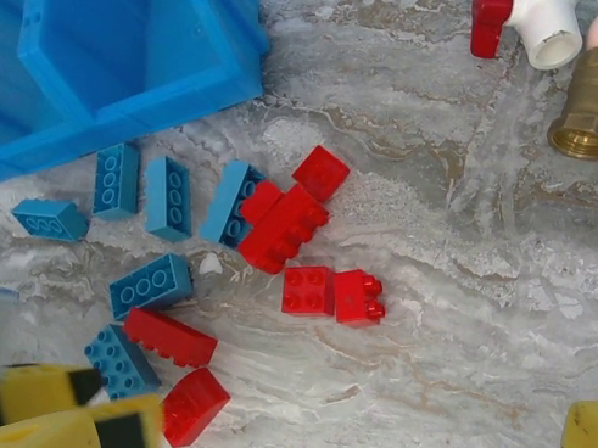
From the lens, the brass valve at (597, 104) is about 26 centimeters away.
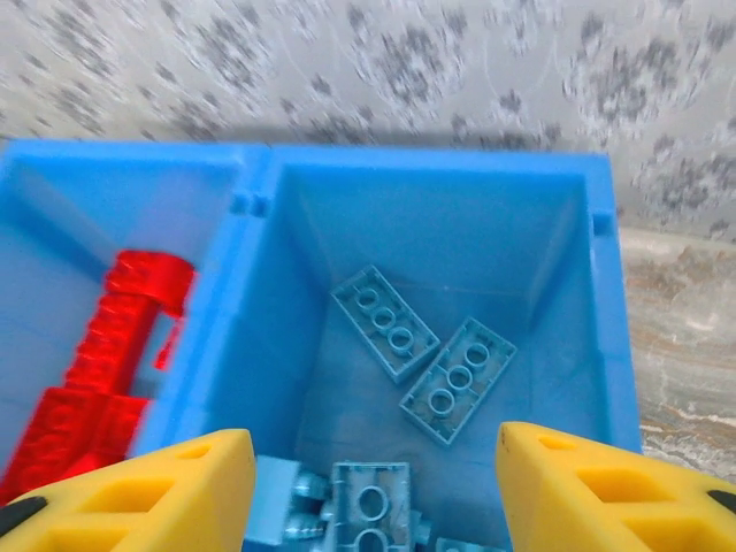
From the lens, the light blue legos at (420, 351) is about 26 centimeters away.
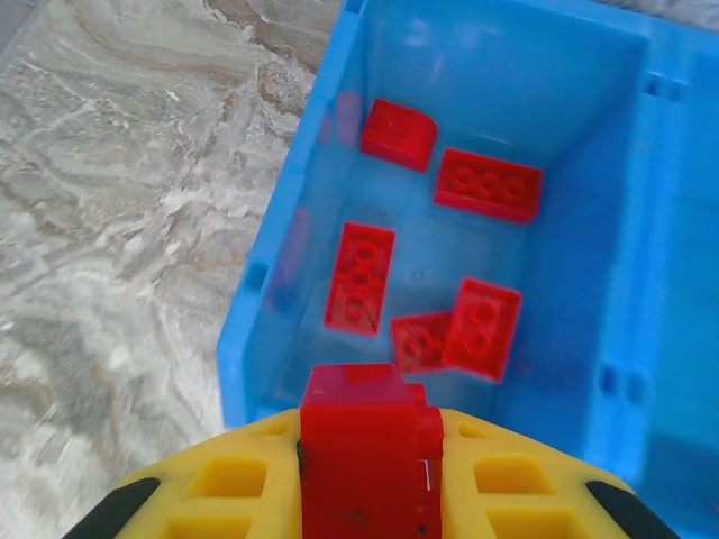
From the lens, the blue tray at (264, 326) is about 18 centimeters away.
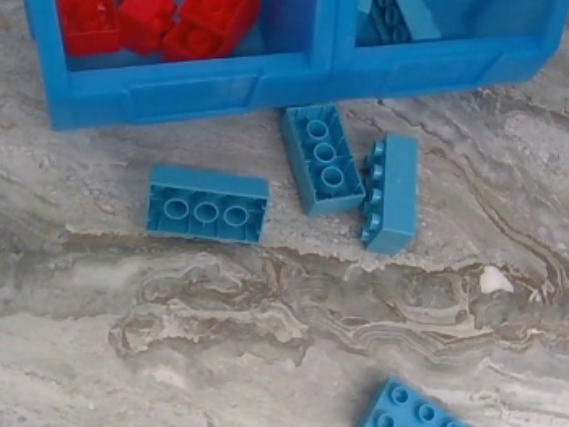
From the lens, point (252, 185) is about 34 centimeters away.
